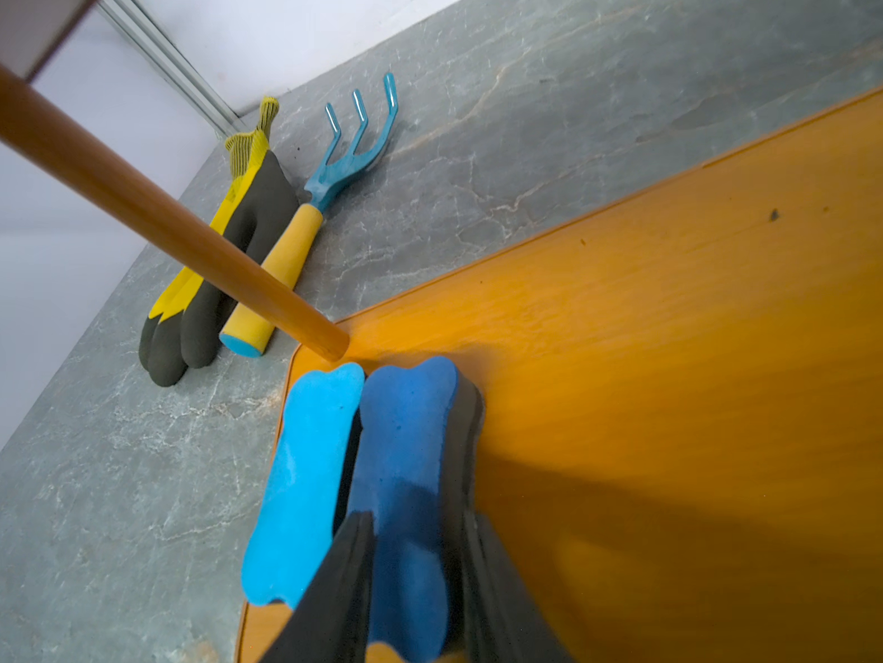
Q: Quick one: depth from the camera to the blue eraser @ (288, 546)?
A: roughly 11 centimeters
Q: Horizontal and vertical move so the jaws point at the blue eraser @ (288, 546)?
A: left 4 centimeters, down 2 centimeters
